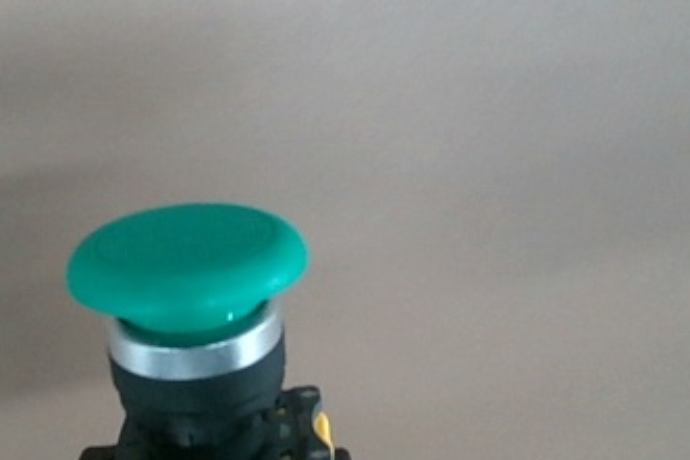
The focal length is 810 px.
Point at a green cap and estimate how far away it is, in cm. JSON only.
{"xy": [183, 273], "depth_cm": 12.5}
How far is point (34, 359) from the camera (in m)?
0.312
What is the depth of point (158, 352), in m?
0.125
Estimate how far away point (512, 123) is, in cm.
30.5
